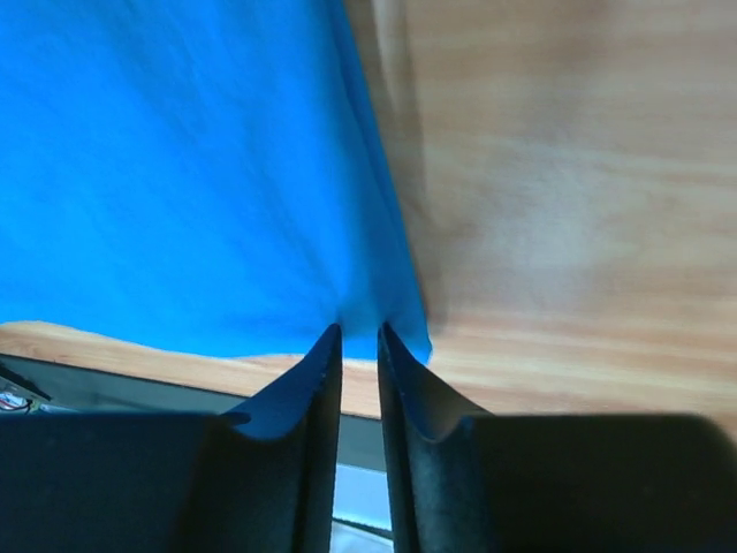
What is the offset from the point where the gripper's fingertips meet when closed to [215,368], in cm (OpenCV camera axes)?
(-8.2, 3.3, 10.2)

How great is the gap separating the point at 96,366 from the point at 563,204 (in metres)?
0.324

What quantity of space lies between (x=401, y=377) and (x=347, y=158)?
4.9 centimetres

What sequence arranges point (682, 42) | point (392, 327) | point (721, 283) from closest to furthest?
point (682, 42) → point (721, 283) → point (392, 327)

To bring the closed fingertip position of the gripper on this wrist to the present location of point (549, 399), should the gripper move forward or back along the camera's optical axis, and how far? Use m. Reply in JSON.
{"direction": "forward", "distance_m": 0.038}

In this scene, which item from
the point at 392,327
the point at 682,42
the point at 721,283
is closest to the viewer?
the point at 682,42

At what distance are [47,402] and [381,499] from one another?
33.8cm

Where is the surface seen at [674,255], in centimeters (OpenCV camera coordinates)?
(7.5, -0.5, 10.6)

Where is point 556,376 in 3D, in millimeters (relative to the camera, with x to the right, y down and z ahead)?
(74, 39, 169)

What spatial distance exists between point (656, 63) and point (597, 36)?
11 mm

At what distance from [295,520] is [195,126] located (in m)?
0.080

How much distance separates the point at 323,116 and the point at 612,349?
0.397 feet

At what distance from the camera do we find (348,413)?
0.264 m

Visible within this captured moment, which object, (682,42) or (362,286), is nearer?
(682,42)

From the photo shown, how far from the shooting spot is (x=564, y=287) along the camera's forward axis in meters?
0.125

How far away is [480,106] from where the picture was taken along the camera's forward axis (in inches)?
3.37

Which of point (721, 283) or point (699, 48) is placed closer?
point (699, 48)

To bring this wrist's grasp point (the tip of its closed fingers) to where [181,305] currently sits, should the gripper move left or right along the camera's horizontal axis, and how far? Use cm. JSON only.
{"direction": "left", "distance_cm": 6.5}

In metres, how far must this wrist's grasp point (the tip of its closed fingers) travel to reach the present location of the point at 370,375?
0.065

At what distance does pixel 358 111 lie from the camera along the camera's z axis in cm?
8.9

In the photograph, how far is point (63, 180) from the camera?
11.9 centimetres

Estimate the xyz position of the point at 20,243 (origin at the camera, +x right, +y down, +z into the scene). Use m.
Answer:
(-0.118, -0.011, 0.151)

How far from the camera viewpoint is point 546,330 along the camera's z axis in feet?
0.476

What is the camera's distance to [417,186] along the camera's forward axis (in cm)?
10.6

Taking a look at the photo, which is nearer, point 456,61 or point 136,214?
point 456,61

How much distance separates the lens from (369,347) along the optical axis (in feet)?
0.520

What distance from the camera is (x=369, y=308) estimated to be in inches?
5.46
